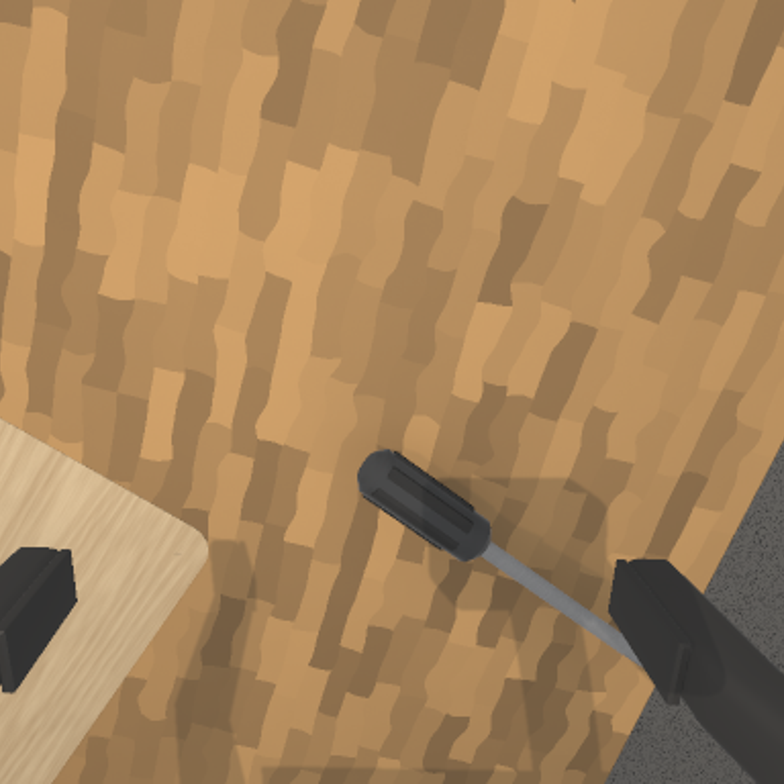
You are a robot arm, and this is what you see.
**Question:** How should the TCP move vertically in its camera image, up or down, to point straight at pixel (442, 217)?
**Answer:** Up

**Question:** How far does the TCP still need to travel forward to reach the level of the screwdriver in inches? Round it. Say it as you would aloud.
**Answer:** Three inches

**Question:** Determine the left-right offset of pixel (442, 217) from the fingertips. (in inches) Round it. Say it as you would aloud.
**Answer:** One inch to the right

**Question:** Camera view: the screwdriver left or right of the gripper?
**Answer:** Right

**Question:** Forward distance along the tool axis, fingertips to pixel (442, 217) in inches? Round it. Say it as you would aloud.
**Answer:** Four inches

